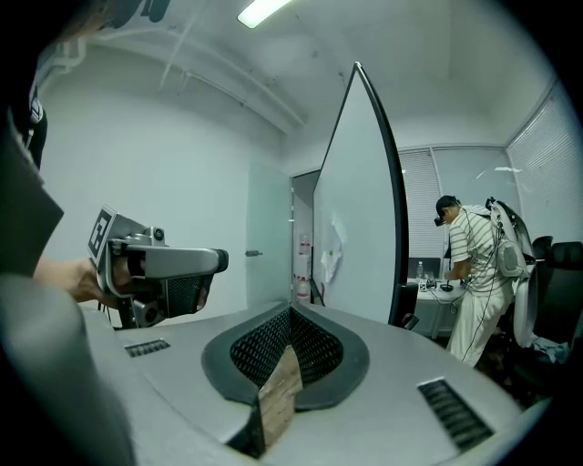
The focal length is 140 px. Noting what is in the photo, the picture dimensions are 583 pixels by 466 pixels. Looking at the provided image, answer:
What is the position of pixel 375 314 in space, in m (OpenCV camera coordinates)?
(0.172, 0.172, 0.235)

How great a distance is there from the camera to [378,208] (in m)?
0.253

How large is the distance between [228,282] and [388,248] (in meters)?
1.716

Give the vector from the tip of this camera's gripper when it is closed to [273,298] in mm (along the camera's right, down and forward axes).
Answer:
(-291, 990, 1894)

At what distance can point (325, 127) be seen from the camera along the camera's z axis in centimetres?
196.1

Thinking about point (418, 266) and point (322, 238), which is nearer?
point (322, 238)

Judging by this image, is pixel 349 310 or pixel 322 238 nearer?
pixel 349 310

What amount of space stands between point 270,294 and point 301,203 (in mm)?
1655

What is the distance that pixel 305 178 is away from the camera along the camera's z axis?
236.3cm

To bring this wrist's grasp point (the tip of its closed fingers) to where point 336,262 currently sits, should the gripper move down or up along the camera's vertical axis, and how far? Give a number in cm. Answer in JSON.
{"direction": "down", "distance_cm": 6.7}

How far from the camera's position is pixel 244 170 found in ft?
5.758

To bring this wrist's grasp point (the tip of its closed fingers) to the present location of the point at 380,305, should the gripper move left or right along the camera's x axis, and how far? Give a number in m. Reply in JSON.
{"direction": "right", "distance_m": 0.179}

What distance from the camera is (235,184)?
1.655 meters

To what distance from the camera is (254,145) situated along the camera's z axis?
1.885 metres

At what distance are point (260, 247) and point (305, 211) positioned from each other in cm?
115.1

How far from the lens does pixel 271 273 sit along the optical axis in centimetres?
200.2

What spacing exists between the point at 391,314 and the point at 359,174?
32.9cm

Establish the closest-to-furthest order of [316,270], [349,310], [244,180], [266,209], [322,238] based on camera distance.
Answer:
[349,310] → [322,238] → [316,270] → [244,180] → [266,209]

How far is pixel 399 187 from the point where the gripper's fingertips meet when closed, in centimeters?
22.6

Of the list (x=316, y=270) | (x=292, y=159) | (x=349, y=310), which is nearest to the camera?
(x=349, y=310)

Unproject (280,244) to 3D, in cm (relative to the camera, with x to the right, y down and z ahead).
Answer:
(-20.3, 19.8, 215.3)

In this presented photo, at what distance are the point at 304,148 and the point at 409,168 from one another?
1.658 m

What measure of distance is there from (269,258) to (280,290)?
590 millimetres

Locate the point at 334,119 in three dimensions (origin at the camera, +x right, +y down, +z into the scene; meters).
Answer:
(0.693, -1.865, 1.861)

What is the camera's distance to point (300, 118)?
6.736ft

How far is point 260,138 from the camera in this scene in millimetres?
1976

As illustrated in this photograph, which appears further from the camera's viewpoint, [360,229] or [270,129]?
[270,129]
